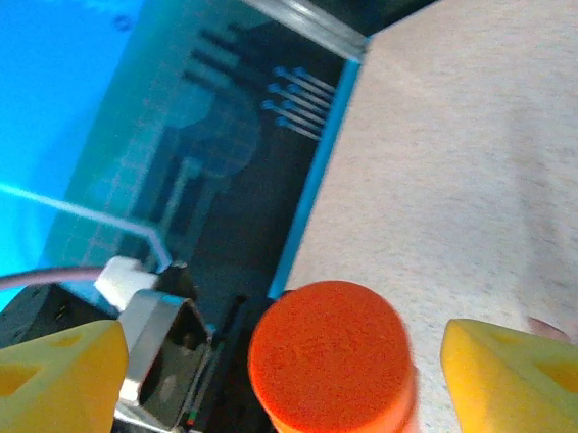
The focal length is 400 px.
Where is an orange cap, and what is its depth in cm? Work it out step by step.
Pixel: (331, 369)
Edges: (248, 356), (411, 356)
Apparent size = 411 - 248 = 163 px
Actual size ≈ 4.7 cm
Depth = focal length × actual size / apparent size = 400 × 4.7 / 163 = 11.5 cm
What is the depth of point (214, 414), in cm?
17.6
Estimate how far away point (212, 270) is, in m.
0.762
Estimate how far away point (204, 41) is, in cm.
74.8
